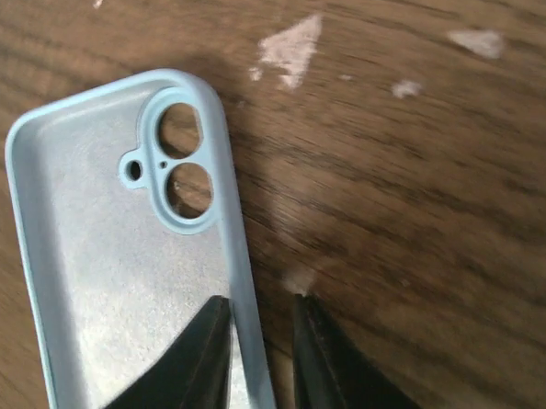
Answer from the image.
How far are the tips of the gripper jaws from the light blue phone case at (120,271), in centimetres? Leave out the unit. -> 5.3
